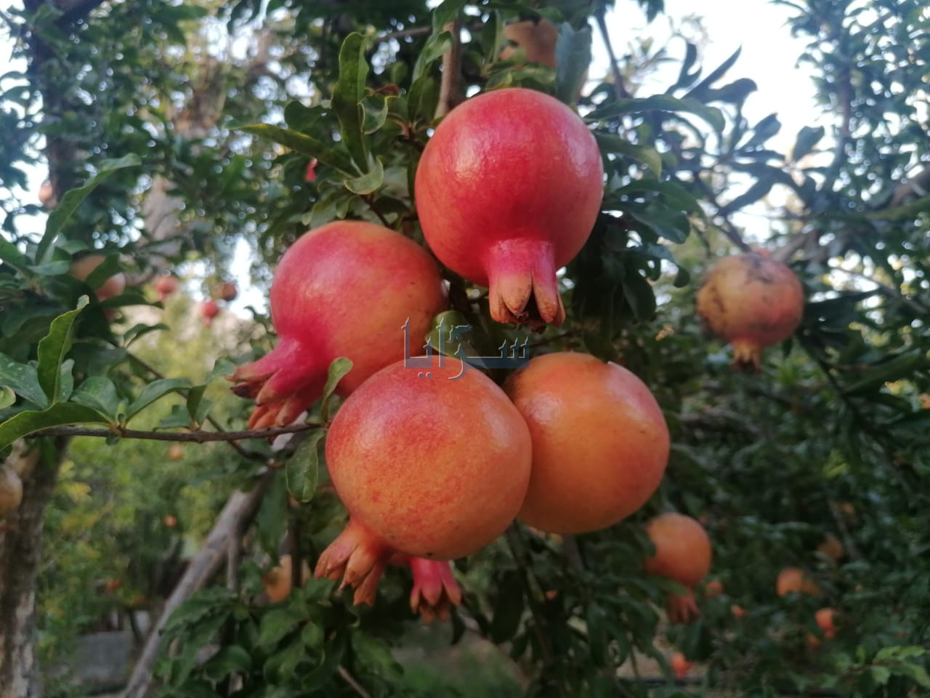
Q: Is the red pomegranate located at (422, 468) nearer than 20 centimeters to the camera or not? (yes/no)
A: no
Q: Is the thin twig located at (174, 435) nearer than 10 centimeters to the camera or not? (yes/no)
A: no
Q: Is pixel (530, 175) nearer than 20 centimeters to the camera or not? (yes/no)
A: no
